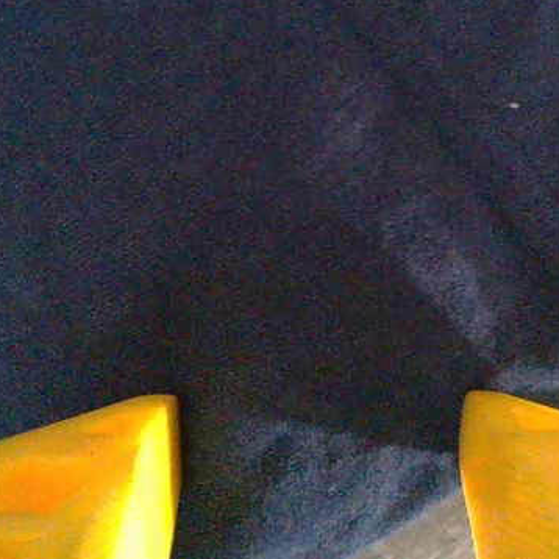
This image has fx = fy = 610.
How far does the hand have to reach forward to get level with the navy cloth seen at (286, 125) (metres)? Answer: 0.010
Give the two-axis move, ignoring depth, that centers the gripper on the navy cloth. (Unit: metres) Count right and up as positive. Answer: [-0.005, +0.044]
